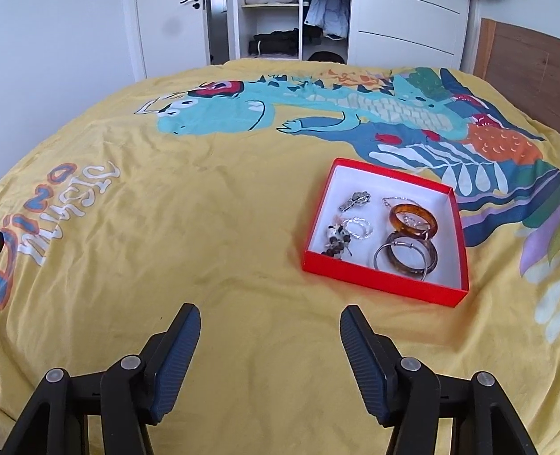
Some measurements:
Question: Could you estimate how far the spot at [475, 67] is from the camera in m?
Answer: It's 1.038 m away.

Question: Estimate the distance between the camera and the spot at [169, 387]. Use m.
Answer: Around 0.068 m.

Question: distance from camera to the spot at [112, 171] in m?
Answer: Roughly 0.482 m.

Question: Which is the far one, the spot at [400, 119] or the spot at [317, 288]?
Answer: Probably the spot at [400, 119].

